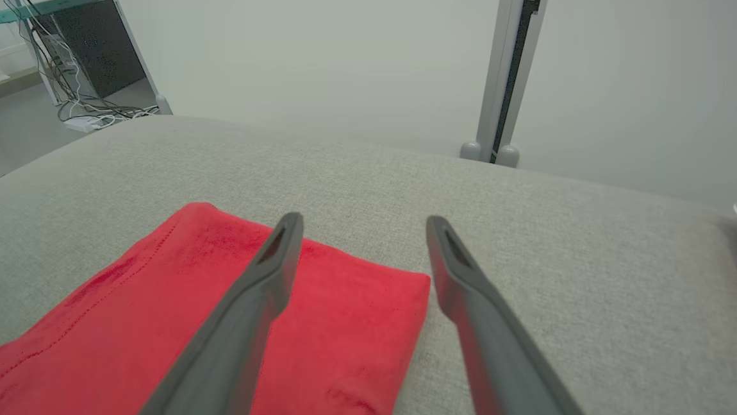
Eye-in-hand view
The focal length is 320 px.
What is the range offset of the spot at (x=120, y=131) behind the folded red garment at (x=182, y=312)? Say it as you would aloud.

Two hundred ninety-three millimetres

What is the range offset of the spot at (x=497, y=248) behind the spot at (x=328, y=355)? Say it as you would aloud.

Eighty-nine millimetres

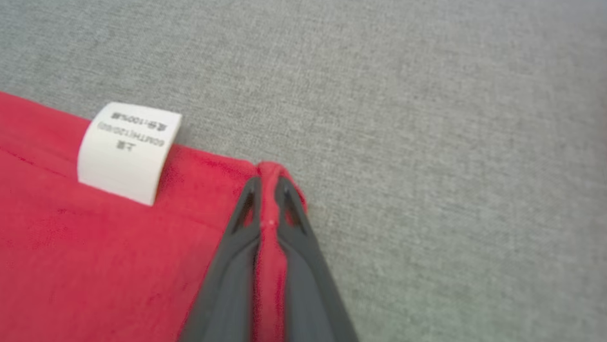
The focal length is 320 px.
What is the range offset of the spot at (x=39, y=134) behind the spot at (x=96, y=317)? Say it as you would aloud.

Twenty millimetres

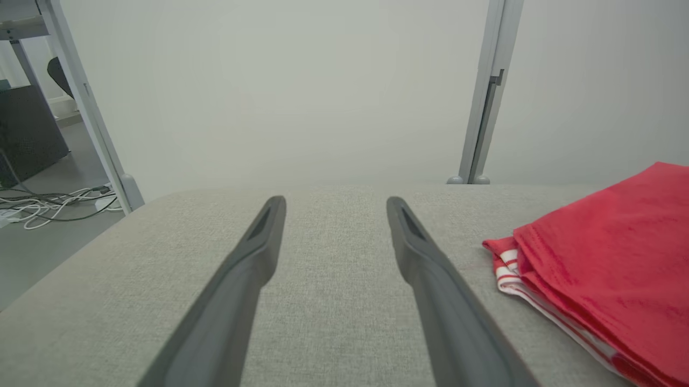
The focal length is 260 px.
What is the range offset of the spot at (x=102, y=186) behind the spot at (x=276, y=19)? Say it as you would aloud.

Six hundred forty-five millimetres

